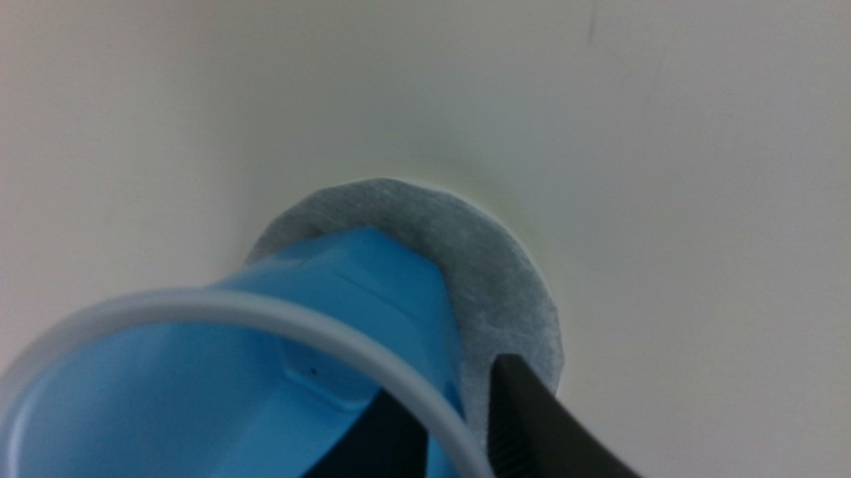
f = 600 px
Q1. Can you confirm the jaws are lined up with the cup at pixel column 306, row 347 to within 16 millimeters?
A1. no

